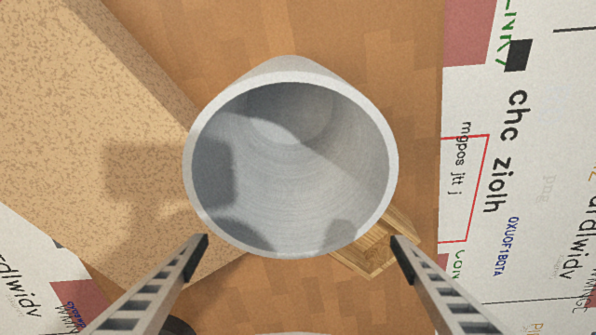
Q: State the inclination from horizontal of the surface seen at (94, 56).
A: 0 deg
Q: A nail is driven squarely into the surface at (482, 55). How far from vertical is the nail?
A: 0 deg
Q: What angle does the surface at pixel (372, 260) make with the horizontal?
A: 90 deg
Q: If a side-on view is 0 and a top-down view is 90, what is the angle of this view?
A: 61 deg
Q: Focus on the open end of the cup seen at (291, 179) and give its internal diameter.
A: 8.6 cm
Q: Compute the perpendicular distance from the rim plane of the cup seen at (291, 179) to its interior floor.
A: 10.0 cm
